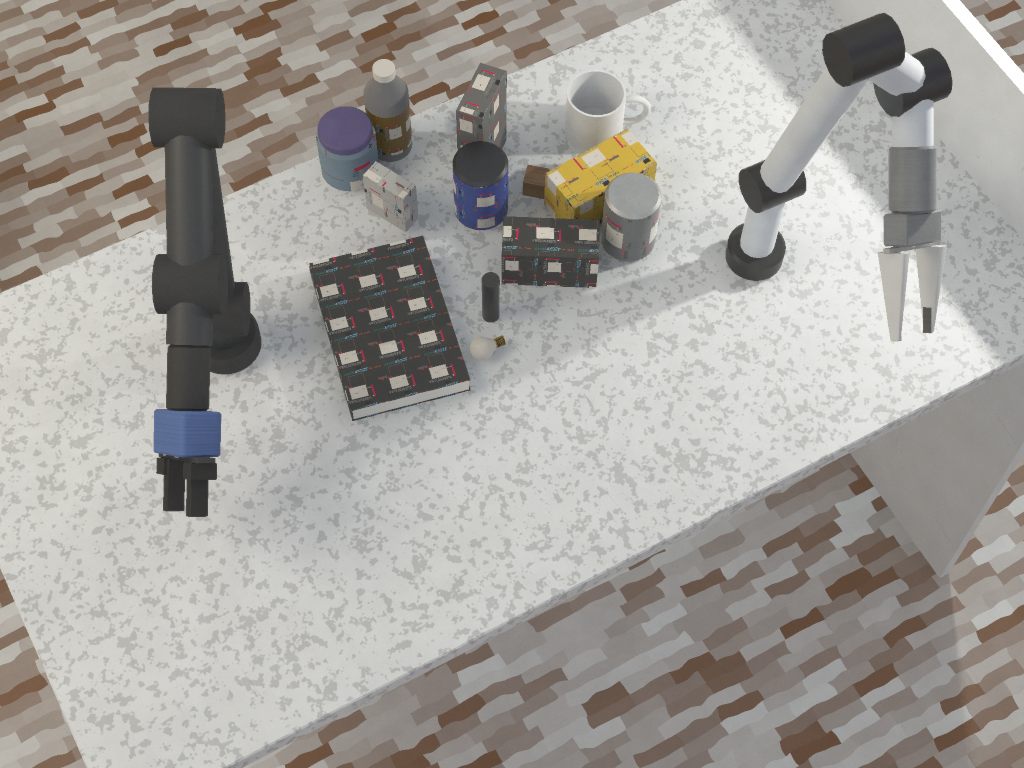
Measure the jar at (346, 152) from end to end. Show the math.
Real size ≈ 11.4 cm
Opposite edges: (342, 106), (351, 190)
Size in the image = √((351 - 342)² + (190 - 106)²) = 84 px
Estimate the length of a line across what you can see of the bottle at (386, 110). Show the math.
Real size ≈ 5.8 cm
Opposite edges: (366, 112), (409, 108)
Size in the image = √((409 - 366)² + (112 - 108)²) = 43 px
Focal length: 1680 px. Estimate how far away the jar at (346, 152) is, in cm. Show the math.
Depth = focal length · real size / size in the image = 1680 · 11.4 / 84 = 228.0 cm
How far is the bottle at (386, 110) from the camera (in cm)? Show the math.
Depth = focal length · real size / size in the image = 1680 · 5.8 / 43 = 226.6 cm
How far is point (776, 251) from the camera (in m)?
2.23
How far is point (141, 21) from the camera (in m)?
3.60
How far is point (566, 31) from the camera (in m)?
3.60
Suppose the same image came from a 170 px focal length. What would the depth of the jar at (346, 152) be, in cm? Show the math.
Depth = focal length · real size / size in the image = 170 · 11.4 / 84 = 23.1 cm
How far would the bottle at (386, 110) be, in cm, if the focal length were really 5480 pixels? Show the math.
Depth = focal length · real size / size in the image = 5480 · 5.8 / 43 = 739.2 cm
